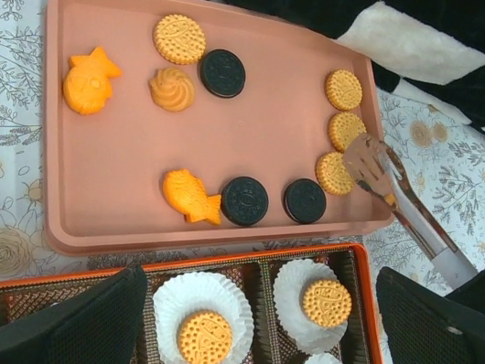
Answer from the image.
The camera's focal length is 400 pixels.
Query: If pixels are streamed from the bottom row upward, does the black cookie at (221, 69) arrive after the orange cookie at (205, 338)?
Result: yes
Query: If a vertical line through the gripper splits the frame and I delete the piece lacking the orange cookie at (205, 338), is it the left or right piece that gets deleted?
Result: right
